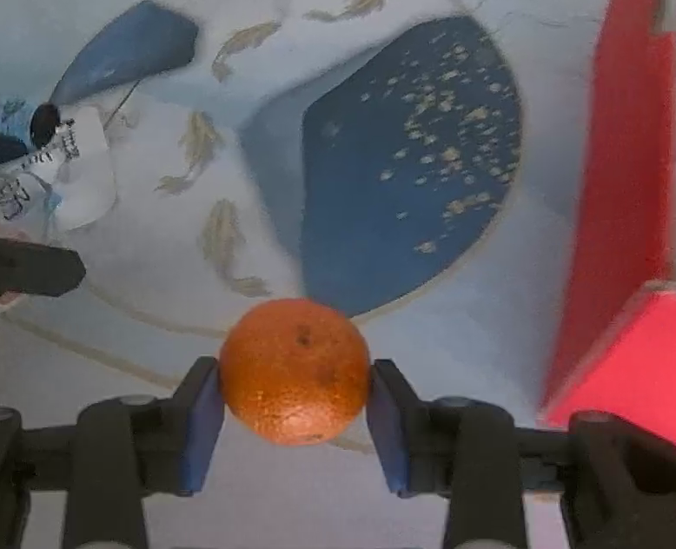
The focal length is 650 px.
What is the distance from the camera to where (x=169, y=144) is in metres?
0.30

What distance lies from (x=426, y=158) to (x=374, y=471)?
139mm

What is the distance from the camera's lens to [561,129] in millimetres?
291

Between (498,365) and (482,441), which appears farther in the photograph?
(498,365)

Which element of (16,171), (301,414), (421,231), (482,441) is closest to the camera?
(482,441)

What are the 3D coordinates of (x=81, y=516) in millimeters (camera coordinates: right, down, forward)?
(-28, 27, 65)

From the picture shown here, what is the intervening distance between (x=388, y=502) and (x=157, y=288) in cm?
12.6

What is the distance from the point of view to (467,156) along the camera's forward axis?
0.28 m

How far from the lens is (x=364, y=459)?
0.737ft

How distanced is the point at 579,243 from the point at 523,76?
0.10 metres

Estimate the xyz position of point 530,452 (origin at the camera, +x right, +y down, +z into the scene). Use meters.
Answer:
(0.029, 0.027, 0.094)

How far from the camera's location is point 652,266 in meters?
0.14

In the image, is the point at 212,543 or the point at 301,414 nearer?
the point at 301,414

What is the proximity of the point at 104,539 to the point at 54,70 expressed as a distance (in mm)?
334

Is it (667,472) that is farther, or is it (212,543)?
(212,543)

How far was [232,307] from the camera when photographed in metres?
0.26

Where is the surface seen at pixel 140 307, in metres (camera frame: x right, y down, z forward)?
(-0.081, 0.014, 0.256)

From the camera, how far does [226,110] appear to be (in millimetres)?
305

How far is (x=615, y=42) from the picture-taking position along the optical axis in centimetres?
25.1

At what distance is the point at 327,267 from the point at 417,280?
3.7 cm

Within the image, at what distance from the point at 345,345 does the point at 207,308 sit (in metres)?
0.12

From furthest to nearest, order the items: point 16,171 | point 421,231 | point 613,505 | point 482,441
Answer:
1. point 421,231
2. point 16,171
3. point 482,441
4. point 613,505

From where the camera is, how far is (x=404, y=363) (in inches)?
9.47
